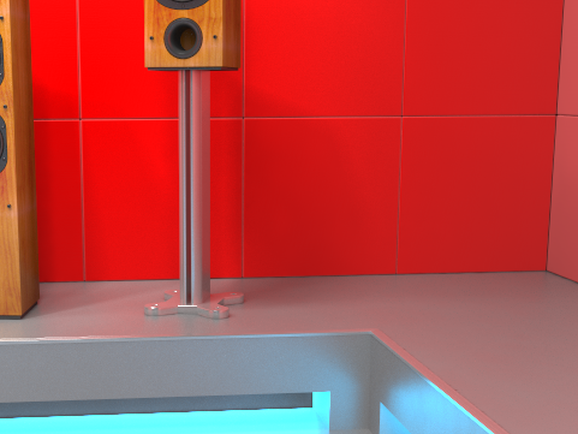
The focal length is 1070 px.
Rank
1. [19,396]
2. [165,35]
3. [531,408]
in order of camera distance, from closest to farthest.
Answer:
[531,408] → [19,396] → [165,35]

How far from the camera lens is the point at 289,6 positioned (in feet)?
10.9

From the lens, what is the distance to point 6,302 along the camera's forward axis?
2.71 metres

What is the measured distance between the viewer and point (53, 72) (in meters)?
3.19

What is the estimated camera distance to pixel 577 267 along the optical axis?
3359mm

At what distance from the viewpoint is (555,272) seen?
11.5 ft

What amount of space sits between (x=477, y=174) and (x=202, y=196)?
3.47 feet

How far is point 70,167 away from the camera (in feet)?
10.6

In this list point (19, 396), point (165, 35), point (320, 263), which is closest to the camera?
point (19, 396)

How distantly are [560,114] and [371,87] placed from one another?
0.61m

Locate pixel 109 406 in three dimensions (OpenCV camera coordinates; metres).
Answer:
(-0.47, 0.50, 2.75)

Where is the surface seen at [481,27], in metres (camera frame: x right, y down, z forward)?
(0.59, -0.58, 3.43)

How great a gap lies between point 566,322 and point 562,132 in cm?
87

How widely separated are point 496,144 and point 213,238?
0.95 meters

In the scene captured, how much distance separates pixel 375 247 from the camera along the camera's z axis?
3.45 m

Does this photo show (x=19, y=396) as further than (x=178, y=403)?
No

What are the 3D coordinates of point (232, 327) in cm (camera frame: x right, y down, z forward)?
(-14, 28, 267)

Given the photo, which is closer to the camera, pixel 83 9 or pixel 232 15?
pixel 232 15

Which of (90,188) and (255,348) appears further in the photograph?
(90,188)

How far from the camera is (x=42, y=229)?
10.6 feet

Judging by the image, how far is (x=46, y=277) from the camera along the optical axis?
10.7 feet

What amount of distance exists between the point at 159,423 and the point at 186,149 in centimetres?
72

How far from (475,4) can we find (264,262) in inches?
40.1
